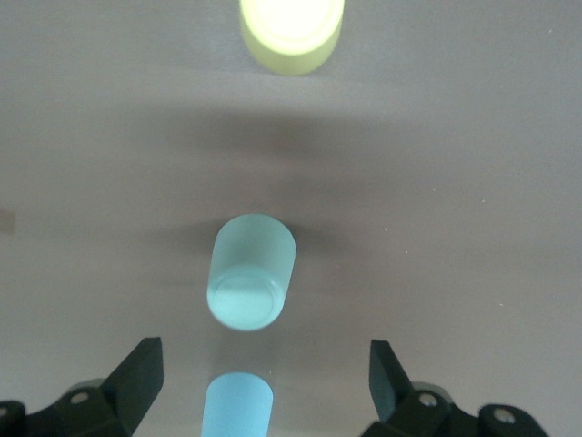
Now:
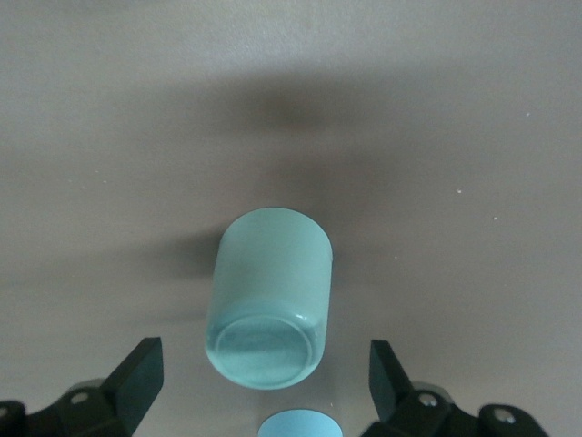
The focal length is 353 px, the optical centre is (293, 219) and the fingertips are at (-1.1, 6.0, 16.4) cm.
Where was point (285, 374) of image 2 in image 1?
[255, 317]
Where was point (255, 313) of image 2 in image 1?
[245, 274]
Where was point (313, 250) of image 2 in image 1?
[286, 248]
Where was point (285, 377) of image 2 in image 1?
[255, 320]
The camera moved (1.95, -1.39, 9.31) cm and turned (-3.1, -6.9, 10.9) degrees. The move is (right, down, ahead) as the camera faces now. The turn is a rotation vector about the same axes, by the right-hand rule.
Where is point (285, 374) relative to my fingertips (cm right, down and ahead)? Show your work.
In image 1: (255, 317)
Lens distortion: small
Corrected for the turn = (255, 317) rotated by (3.1, 6.9, -10.9) degrees = (315, 298)
Shift in y = 298 - 374 = -76 px
Pixels from centre = 298 - 219 = 79 px
Depth = (focal length * move down - pixels from centre * move ahead) / shift = (353 * (-1.39) - 79 * 9.31) / (-76) = (-490.67 - 735.49) / (-76) = -1226.16 / (-76) = 16.1 cm
Right of the camera = (x - centre x) * depth / focal length = (285 - 293) * 16.1 / 353 = -0.4 cm
Down from the camera = (y - centre y) * depth / focal length = (374 - 219) * 16.1 / 353 = 7.1 cm
From the fingertips = (right, down, depth) - fingertips = (-0.4, 7.1, 16.1) - (-1.1, 6.0, 16.4) = (0.7, 1.1, -0.3) cm
Between the fingers? maybe
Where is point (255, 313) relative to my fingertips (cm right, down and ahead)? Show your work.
In image 1: (245, 274)
Lens distortion: small
Corrected for the turn = (245, 274) rotated by (3.1, 6.9, -10.9) degrees = (297, 258)
Shift in y = 258 - 313 = -55 px
Pixels from centre = 258 - 219 = 39 px
Depth = (focal length * move down - pixels from centre * move ahead) / shift = (353 * (-1.39) - 39 * 9.31) / (-55) = (-490.67 - 363.09) / (-55) = -853.76 / (-55) = 15.5 cm
Right of the camera = (x - centre x) * depth / focal length = (255 - 293) * 15.5 / 353 = -1.7 cm
Down from the camera = (y - centre y) * depth / focal length = (313 - 219) * 15.5 / 353 = 4.1 cm
From the fingertips = (right, down, depth) - fingertips = (-1.7, 4.1, 15.5) - (-1.1, 6.0, 16.4) = (-0.6, -1.9, -0.9) cm
Between the fingers? no
